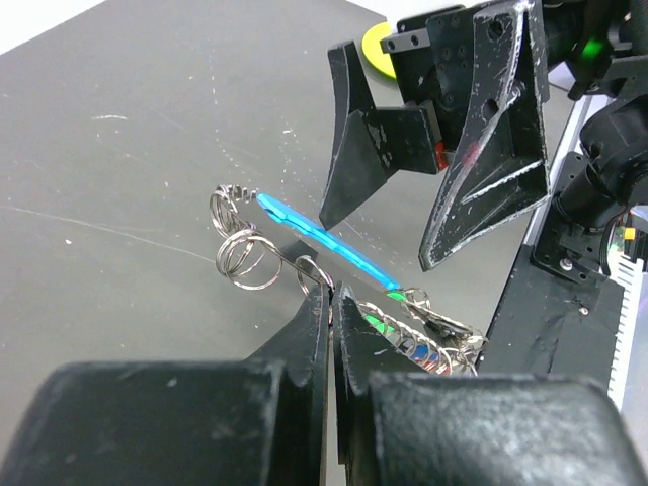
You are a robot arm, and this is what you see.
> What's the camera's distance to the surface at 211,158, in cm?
~46.7 cm
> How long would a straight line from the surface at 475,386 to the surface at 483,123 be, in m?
~0.177 m
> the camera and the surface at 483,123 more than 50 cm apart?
nope
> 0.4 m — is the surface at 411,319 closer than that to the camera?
yep
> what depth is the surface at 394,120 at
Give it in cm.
~27.2 cm
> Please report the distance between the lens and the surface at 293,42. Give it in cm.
~60.2 cm
